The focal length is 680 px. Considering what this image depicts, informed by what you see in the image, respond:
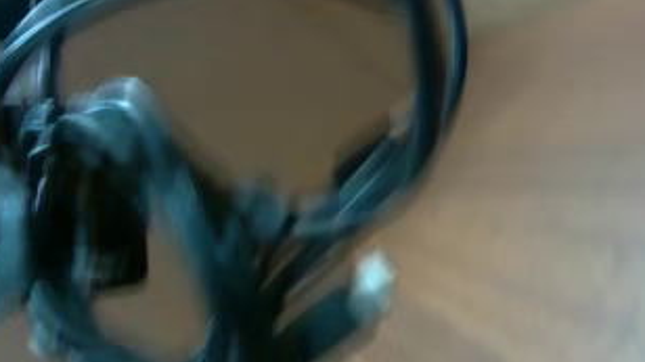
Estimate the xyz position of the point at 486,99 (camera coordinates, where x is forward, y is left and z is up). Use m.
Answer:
(0.784, -0.195, 0.096)

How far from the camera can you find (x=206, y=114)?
0.97 metres

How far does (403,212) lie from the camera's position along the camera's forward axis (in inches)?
31.58

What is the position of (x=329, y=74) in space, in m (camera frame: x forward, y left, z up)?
(1.007, -0.014, 0.157)

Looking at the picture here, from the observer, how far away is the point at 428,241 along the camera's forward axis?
0.69 metres

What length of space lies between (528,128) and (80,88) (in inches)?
23.84

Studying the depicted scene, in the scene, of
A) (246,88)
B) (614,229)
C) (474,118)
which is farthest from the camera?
(246,88)

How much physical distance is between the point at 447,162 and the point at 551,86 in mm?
165

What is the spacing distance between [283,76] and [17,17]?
76.8cm

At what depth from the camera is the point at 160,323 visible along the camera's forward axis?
96.6cm

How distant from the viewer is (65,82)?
0.94 metres

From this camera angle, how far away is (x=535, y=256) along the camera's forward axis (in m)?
0.51

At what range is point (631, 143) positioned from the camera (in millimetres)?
481

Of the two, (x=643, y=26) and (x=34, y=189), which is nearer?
(x=34, y=189)

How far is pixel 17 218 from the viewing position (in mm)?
167

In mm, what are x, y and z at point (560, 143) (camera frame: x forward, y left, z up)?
(572, -208, 33)

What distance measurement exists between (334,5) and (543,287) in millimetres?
645

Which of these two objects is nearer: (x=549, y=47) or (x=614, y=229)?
(x=614, y=229)

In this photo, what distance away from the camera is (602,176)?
19.26 inches

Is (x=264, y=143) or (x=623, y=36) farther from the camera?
(x=264, y=143)

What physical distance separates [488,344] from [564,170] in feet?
0.52

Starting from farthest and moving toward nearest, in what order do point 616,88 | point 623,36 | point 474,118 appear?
point 474,118, point 623,36, point 616,88

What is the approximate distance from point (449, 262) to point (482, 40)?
1.341 ft
